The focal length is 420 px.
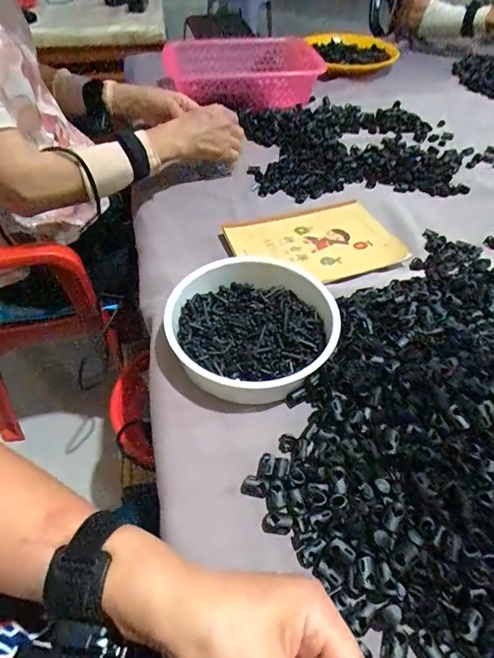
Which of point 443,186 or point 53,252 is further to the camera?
point 443,186

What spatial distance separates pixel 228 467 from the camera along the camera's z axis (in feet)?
1.125

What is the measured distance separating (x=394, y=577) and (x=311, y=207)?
477 mm

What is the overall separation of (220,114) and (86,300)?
37.6 cm

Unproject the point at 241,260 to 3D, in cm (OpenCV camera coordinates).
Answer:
(-0.5, -7.3, 44.9)

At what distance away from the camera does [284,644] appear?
21.5 centimetres

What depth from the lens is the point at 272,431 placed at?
367 millimetres

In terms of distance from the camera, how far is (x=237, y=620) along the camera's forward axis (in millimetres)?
218

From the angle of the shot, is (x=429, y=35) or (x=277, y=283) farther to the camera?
(x=429, y=35)

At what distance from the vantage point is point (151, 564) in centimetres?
23.6

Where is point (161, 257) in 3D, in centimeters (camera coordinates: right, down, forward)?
(-12.0, -10.1, 59.0)

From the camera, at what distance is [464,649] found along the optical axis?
0.262 m

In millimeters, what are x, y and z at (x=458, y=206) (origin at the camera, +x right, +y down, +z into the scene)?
(315, -182, 627)

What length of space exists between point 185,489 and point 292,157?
540 mm

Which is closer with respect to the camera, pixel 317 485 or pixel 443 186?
pixel 317 485

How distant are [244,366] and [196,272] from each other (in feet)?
0.375

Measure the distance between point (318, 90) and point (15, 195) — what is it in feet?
2.105

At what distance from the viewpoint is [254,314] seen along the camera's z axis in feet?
1.386

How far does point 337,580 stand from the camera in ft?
0.946

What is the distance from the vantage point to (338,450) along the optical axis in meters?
0.339

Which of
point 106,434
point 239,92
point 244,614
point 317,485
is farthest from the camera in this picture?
point 106,434

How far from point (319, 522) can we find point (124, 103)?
0.684m

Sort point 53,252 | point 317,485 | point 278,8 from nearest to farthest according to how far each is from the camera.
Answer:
point 317,485 → point 53,252 → point 278,8
